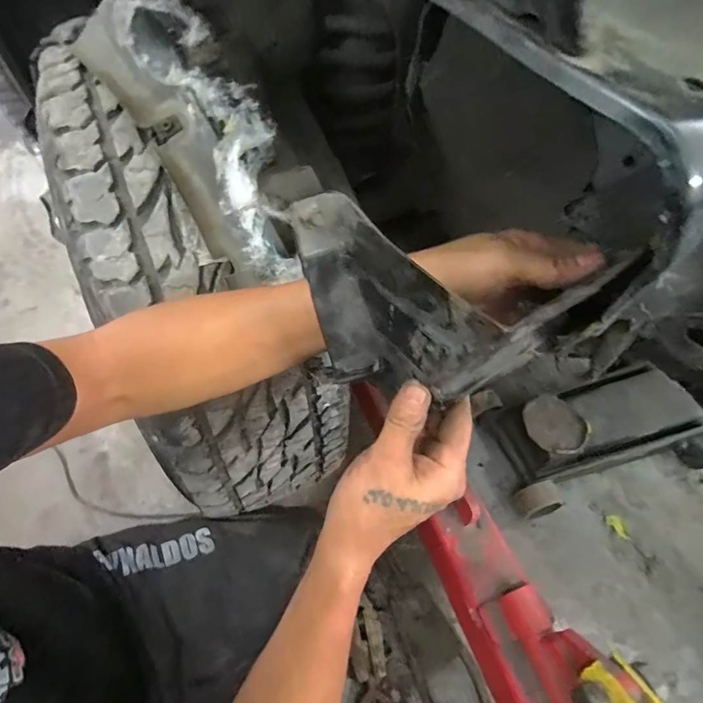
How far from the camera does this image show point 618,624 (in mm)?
775

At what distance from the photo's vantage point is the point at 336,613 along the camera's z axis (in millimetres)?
271

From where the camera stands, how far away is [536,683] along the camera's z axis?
55.2 centimetres

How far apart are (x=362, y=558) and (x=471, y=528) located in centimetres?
44.9

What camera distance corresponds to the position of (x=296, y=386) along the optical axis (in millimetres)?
440

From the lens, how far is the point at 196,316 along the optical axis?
0.304m

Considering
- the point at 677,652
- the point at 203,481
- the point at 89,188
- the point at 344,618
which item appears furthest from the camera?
the point at 677,652

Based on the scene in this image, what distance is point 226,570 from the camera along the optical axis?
0.537 m

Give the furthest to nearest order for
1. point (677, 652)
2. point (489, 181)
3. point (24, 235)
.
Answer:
point (24, 235)
point (677, 652)
point (489, 181)

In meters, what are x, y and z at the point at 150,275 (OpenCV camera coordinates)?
(-0.186, -0.069, 0.359)

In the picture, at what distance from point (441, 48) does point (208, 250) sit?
397 mm

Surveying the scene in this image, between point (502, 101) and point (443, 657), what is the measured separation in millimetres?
853

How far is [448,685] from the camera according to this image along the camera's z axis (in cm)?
68.6

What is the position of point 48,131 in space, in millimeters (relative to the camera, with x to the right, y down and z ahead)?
(-292, -211, 365)

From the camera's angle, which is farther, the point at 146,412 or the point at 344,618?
the point at 146,412

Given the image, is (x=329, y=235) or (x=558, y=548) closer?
(x=329, y=235)

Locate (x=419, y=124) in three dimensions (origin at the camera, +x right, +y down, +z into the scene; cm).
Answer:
(9.7, -32.9, 59.4)

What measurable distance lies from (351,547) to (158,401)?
0.185 meters

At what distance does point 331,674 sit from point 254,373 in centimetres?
21.4

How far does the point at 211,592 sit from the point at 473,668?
460 mm

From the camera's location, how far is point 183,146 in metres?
0.364

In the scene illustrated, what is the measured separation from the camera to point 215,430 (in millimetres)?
423

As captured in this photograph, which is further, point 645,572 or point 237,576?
point 645,572
